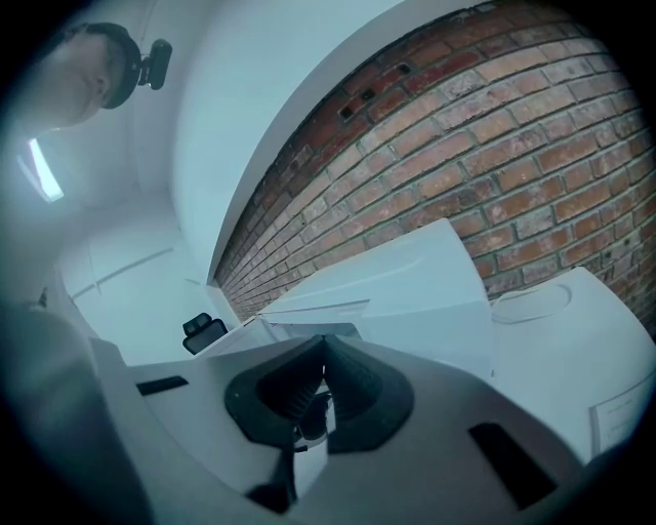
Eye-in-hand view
> What's the range from the camera to pixel column 203, row 276? Answer in a sentence.
It's about 161.8 cm away.
> How far is pixel column 342, row 206 from where the picture was taken? Answer in a sentence.
It's about 45.8 cm away.
> How distant is pixel column 342, row 206 from pixel column 328, row 133? Answer in a sentence.
My estimate is 22.7 cm.
> Estimate depth: pixel column 333, row 299. Answer in a sentence.
Pixel column 333, row 299 sits about 20.7 cm away.
> Camera-wise, pixel column 438, row 180 or pixel column 316, row 147, which is closer? Tell me briefly.
pixel column 438, row 180
> How far is pixel column 328, row 133 from me, looking through this camera? Tell me briefly.
Looks like 38.3 cm.
